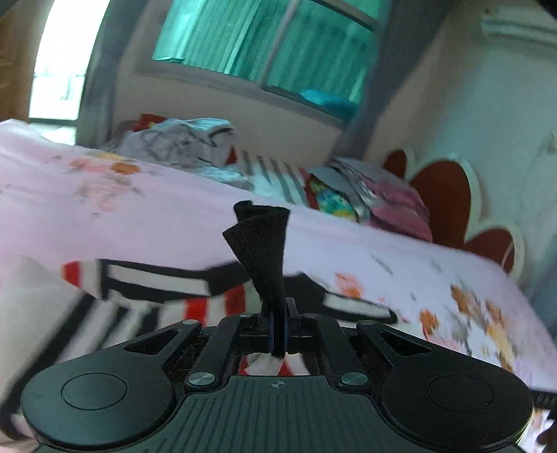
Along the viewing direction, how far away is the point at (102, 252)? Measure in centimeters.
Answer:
23.8 cm
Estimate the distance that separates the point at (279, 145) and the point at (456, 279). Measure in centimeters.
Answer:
150.8 cm
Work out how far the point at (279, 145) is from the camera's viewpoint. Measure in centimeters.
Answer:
176.2 cm
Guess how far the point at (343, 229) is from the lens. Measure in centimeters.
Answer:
52.7 cm
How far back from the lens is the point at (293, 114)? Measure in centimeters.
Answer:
167.9 cm
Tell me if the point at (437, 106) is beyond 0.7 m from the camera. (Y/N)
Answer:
Y
